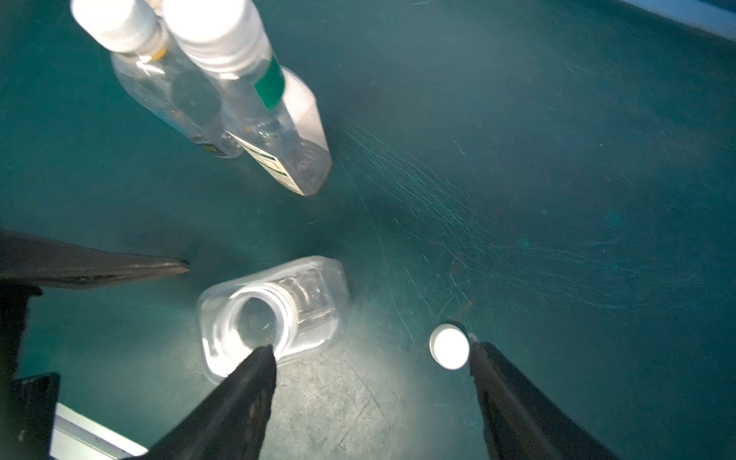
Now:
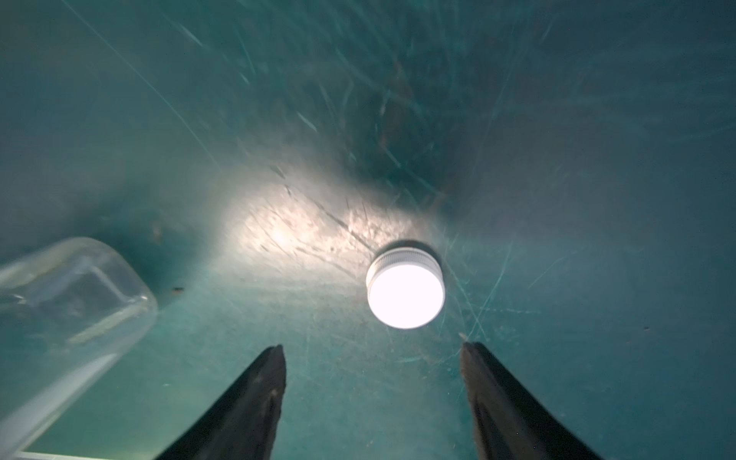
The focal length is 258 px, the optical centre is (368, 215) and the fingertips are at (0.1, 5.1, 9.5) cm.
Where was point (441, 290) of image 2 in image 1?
[468, 350]
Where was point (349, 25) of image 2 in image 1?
[447, 233]
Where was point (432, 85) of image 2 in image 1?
[471, 259]
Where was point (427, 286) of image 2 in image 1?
[459, 344]
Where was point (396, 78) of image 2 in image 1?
[459, 253]
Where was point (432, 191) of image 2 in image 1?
[467, 300]
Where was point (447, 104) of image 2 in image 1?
[476, 267]
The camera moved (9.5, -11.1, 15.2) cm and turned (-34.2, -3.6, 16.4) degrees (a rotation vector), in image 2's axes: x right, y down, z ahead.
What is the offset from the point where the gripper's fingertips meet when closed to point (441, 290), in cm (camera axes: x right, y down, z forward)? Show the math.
Match in image 1: (468, 350)
Lens distortion: small, but non-square pixels can throw off triangulation
Depth ≈ 12.9 cm
Right of the camera ≈ 3.7 cm
Down from the camera ≈ 3.5 cm
Offset = (right, down, depth) - fingertips = (3.7, 3.5, 12.9) - (0.1, 5.1, 9.5) = (3.6, -1.6, 3.4) cm
If I closed now, would that point be between the fingertips? no
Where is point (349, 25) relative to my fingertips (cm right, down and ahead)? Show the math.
Match in image 1: (447, 233)
Lens distortion: small
Without the rotation = (447, 233) rotated by (34.2, 3.6, -16.4) degrees = (459, 32)
Parallax in x = 459 - 349 = 110 px
Pixels from centre = 459 - 368 = 91 px
Depth = (focal length × move right - pixels from centre × move ahead) / parallax = (258 × 9.5 - 91 × 15.2) / 110 = (2451 - 1383.2) / 110 = 1067.8 / 110 = 9.7 cm
Right of the camera ≈ -0.7 cm
Down from the camera ≈ -6.7 cm
Offset = (right, down, depth) - fingertips = (-0.7, -6.7, 9.7) - (0.1, 5.1, 9.5) = (-0.8, -11.8, 0.2) cm
If I closed now, would that point be between the fingertips? no
